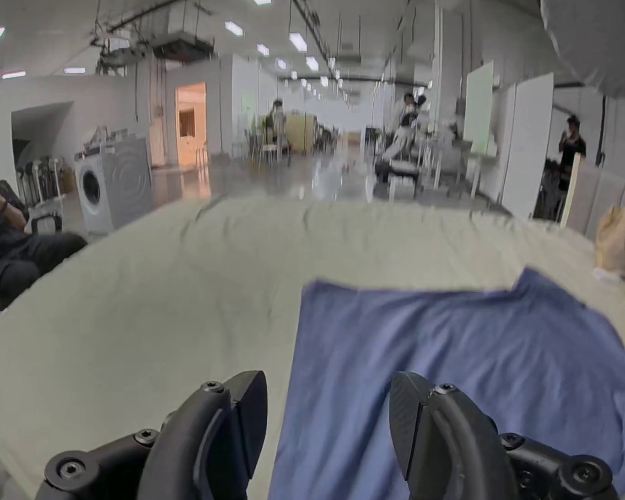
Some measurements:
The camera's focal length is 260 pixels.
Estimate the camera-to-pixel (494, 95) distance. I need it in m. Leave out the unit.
2.97
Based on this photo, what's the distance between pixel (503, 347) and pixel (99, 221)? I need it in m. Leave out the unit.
2.84
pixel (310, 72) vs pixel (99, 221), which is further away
pixel (310, 72)
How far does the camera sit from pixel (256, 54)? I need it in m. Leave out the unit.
6.07
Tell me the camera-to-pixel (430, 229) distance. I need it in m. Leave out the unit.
0.77
